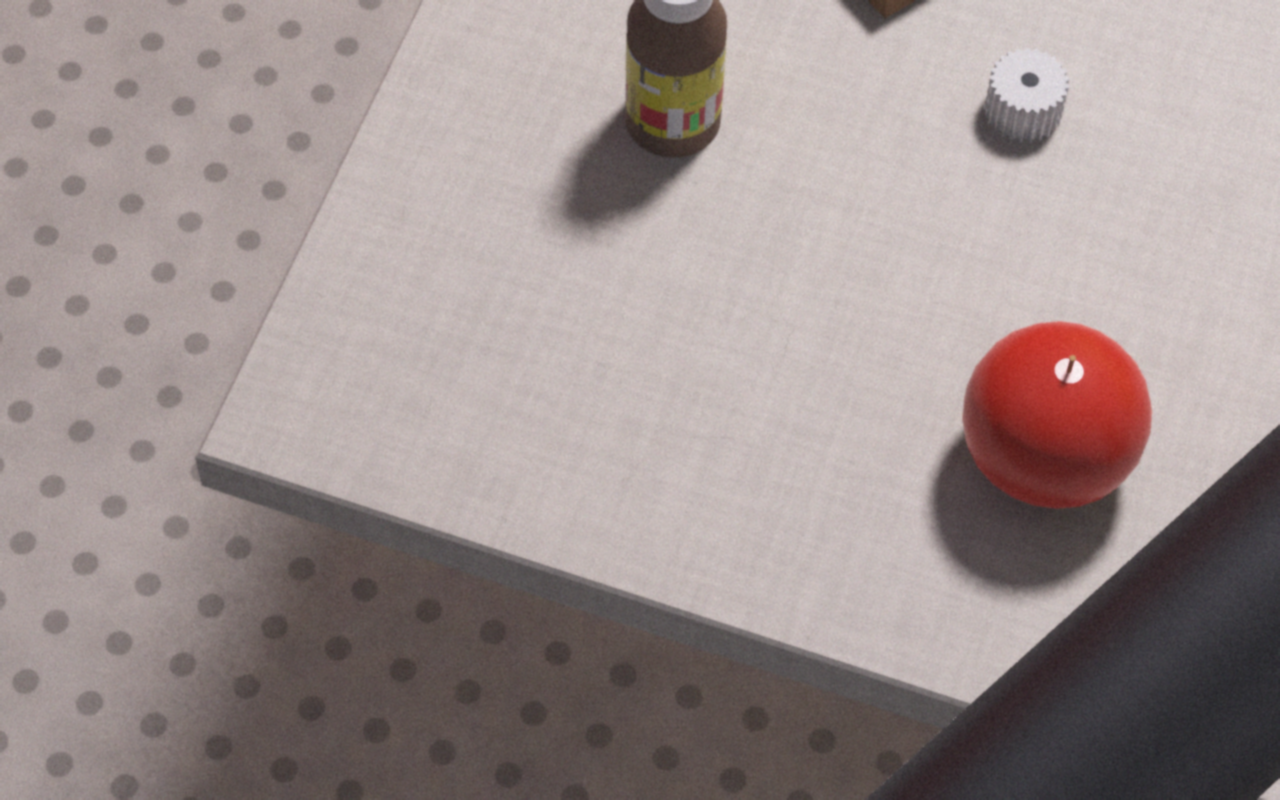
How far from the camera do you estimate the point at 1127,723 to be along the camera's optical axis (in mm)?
595

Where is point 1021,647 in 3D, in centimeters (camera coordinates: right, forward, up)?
(15.7, 118.9, -10.2)

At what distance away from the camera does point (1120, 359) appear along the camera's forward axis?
46.56 inches

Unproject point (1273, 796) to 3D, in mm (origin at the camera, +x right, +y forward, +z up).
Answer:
(254, 1158, -159)

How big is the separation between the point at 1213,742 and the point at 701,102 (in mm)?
717

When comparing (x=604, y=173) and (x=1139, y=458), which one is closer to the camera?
(x=1139, y=458)

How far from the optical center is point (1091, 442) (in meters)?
1.167

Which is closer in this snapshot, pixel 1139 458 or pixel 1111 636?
pixel 1111 636

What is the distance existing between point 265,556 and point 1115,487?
0.970m

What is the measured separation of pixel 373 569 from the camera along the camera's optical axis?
2041 millimetres

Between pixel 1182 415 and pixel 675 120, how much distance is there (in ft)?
0.844

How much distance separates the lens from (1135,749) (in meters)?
0.593

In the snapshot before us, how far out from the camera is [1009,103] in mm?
1298

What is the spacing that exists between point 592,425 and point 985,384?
17.2 centimetres

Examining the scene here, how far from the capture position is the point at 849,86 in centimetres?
133.0

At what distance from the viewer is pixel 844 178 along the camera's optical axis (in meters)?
1.305
